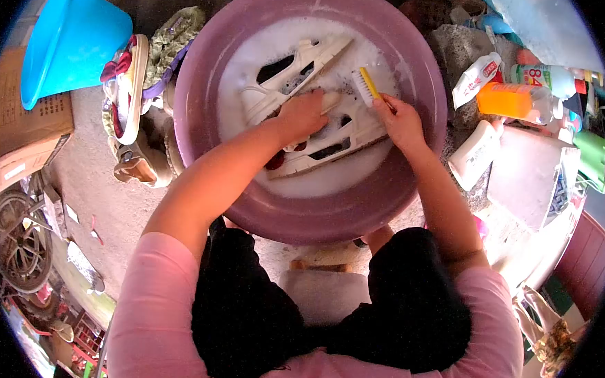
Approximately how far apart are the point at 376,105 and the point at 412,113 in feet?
0.20

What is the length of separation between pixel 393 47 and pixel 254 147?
30.7cm

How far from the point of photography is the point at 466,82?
9.27 inches

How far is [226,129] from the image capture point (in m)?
0.38

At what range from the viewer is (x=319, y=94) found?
34.8cm

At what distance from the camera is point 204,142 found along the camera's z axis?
0.35 m

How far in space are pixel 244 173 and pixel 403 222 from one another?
50.7cm

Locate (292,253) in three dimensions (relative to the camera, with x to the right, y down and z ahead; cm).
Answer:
(-3.0, 18.7, 59.7)

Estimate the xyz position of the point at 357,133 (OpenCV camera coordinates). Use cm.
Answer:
(10.4, -10.3, 38.2)

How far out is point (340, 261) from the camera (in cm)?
61.0

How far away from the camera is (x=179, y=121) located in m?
0.29

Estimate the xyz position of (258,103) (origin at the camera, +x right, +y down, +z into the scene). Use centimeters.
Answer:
(-8.0, -15.5, 35.6)

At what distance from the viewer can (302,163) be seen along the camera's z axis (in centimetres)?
39.2

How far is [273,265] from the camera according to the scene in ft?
2.03

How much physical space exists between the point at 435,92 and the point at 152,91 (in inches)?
20.94

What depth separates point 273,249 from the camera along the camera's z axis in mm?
592
